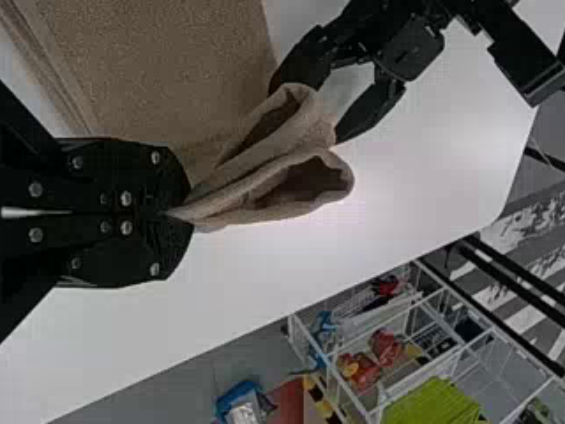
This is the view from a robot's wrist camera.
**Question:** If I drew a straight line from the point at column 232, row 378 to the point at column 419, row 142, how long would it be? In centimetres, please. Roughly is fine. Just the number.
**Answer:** 181

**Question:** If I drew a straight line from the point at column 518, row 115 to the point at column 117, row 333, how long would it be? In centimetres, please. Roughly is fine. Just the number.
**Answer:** 66

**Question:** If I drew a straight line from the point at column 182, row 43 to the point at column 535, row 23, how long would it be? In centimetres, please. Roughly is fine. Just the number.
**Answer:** 50

